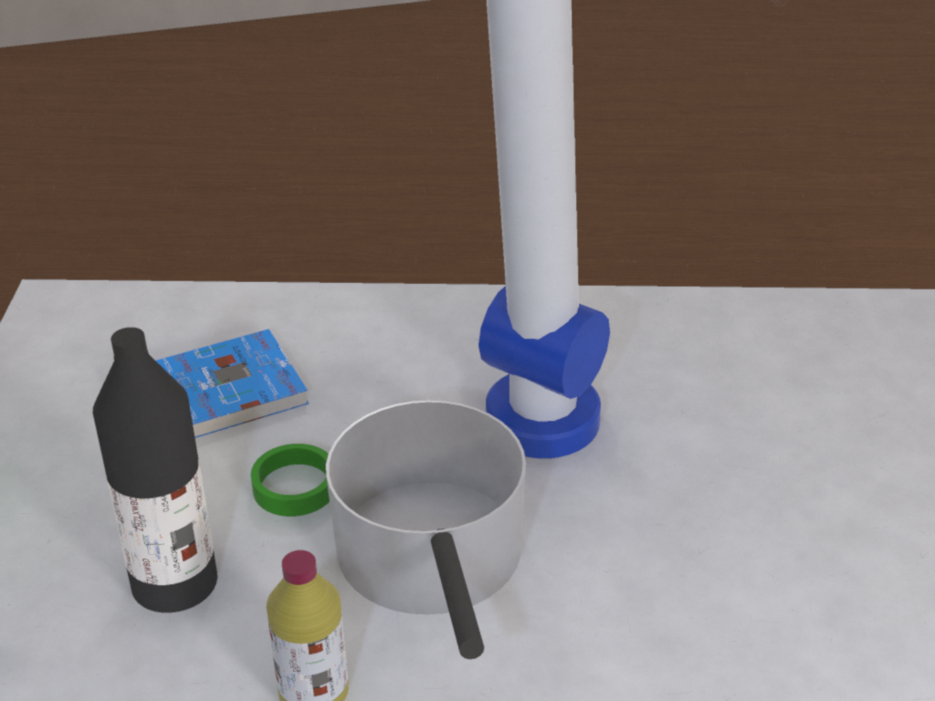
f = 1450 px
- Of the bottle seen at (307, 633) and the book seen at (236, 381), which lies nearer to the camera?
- the bottle
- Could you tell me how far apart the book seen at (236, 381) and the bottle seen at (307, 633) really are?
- 0.50 meters
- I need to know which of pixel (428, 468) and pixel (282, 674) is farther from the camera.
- pixel (428, 468)
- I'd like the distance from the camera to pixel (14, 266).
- 3.31 meters
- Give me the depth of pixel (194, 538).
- 1.42 meters
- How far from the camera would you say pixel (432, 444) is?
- 1.57 meters
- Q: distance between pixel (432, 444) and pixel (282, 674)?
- 0.34 meters
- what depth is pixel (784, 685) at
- 1.37 meters
